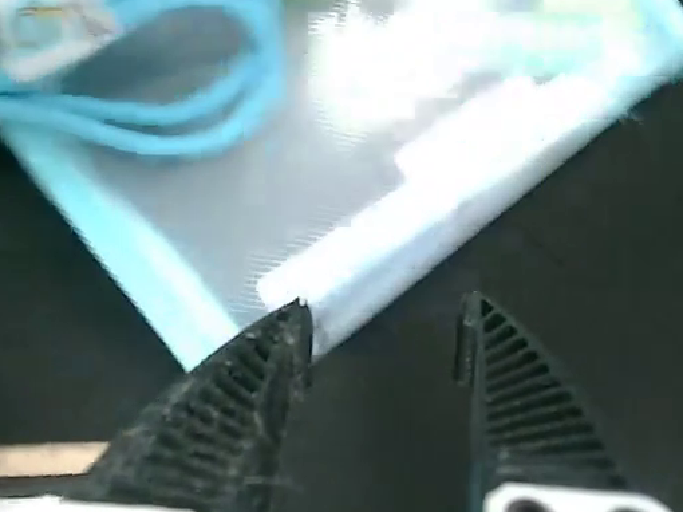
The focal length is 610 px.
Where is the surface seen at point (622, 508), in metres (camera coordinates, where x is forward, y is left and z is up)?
(0.076, -0.035, -0.032)

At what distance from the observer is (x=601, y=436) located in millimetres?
89

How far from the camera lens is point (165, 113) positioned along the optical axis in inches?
7.49

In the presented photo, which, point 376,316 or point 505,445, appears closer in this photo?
point 505,445

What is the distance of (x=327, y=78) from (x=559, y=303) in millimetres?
127

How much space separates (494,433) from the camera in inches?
3.63

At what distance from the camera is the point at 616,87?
239 mm

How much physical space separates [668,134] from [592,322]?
0.283 ft

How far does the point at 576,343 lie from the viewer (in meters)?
0.244

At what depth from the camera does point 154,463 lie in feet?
0.295

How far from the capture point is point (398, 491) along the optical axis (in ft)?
0.751

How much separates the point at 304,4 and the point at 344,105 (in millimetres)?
37

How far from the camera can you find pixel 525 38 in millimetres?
232

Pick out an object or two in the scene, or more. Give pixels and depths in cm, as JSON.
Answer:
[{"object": "pouch", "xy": [346, 128], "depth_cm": 21.9}]

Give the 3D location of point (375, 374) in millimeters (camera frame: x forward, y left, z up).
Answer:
(225, -13, -44)

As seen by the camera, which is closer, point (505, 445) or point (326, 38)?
point (505, 445)

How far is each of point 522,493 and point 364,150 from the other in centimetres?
15.9
